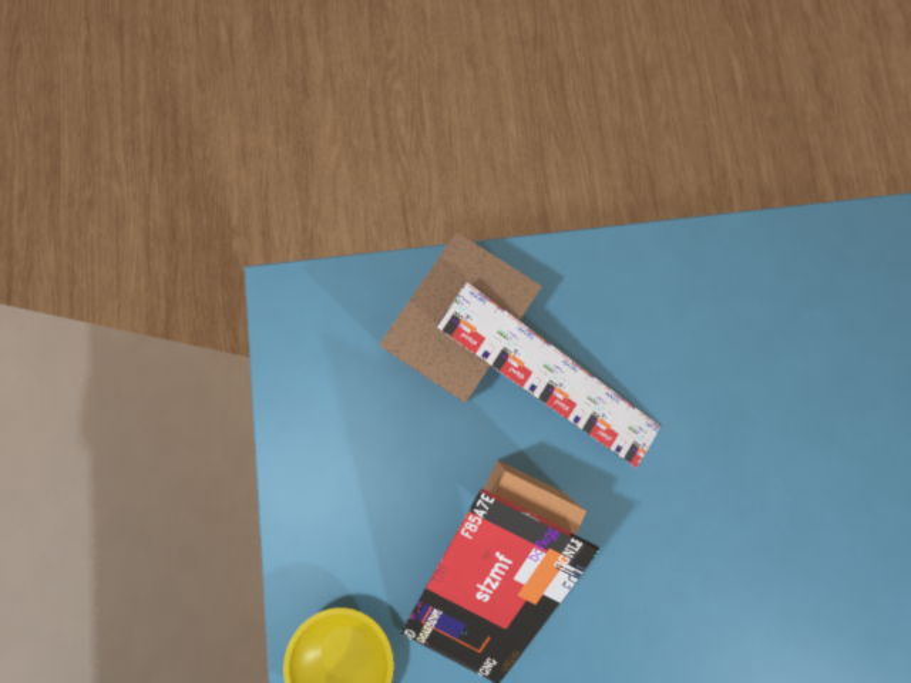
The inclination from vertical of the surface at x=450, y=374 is 90°.
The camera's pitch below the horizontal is 83°.
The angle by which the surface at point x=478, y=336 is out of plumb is 73°.
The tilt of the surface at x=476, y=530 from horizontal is 30°.
